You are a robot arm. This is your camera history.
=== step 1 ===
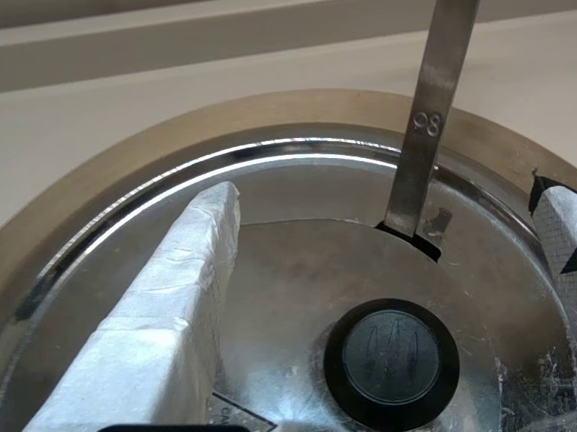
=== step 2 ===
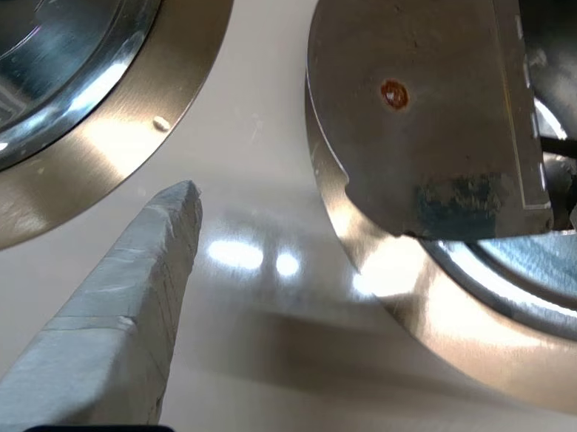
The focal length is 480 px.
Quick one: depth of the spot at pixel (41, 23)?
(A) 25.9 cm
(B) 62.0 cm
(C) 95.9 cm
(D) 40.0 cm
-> (A) 25.9 cm
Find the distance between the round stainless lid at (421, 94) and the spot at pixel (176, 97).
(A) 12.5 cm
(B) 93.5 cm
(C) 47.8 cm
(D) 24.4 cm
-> (A) 12.5 cm
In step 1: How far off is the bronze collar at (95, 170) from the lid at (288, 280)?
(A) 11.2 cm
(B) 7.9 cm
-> (A) 11.2 cm
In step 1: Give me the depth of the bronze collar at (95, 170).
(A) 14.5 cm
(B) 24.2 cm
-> (B) 24.2 cm
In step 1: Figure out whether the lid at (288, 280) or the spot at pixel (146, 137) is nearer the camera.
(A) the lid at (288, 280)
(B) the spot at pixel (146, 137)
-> (A) the lid at (288, 280)
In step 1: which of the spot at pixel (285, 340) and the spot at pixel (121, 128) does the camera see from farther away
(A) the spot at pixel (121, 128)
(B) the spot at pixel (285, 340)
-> (A) the spot at pixel (121, 128)
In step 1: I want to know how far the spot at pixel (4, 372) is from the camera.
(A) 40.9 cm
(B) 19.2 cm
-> (B) 19.2 cm
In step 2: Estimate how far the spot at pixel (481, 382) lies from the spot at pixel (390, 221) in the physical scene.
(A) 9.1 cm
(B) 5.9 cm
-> (A) 9.1 cm
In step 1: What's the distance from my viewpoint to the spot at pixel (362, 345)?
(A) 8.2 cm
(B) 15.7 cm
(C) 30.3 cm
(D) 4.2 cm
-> (B) 15.7 cm
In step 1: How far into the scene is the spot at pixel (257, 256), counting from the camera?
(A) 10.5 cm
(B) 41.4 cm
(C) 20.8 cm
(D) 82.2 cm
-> (C) 20.8 cm
